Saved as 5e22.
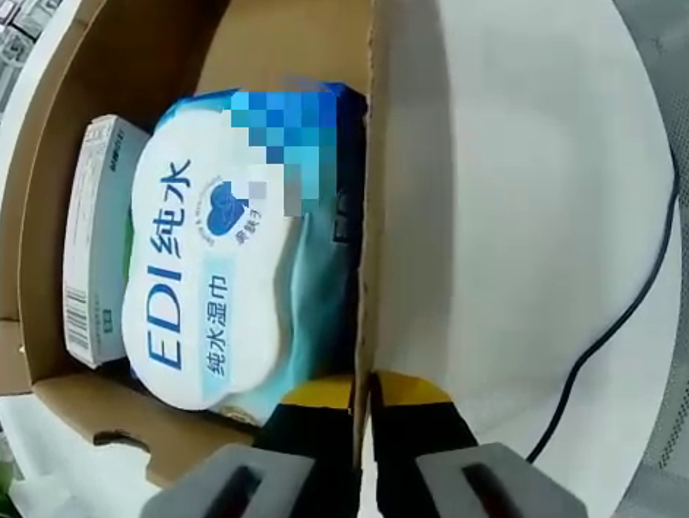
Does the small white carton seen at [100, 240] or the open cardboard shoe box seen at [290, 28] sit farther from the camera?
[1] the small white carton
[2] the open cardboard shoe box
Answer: 2
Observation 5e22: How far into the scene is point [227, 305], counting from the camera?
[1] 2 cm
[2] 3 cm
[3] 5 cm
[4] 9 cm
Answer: 4
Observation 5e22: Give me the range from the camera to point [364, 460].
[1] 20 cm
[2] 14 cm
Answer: 2
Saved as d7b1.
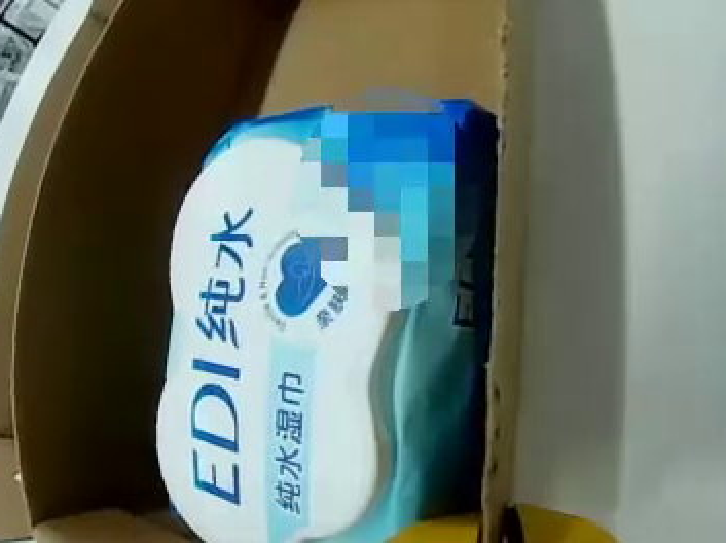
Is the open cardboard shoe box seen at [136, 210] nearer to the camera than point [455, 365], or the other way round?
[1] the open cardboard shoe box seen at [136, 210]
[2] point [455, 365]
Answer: 2
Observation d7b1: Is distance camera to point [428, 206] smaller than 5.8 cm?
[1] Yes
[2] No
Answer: 2
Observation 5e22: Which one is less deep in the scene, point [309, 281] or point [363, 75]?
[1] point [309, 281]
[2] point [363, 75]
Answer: 1
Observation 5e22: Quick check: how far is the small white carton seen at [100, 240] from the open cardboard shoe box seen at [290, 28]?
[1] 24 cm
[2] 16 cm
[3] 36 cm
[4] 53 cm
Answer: 2
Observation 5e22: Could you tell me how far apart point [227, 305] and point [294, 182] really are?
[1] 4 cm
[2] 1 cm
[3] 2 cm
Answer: 1
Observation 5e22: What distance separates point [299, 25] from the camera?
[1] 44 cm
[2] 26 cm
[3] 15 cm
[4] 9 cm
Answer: 3
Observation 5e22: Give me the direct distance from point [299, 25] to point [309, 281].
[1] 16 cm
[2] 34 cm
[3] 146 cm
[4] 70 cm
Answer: 1
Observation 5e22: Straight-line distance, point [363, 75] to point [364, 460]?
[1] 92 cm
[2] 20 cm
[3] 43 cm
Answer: 2
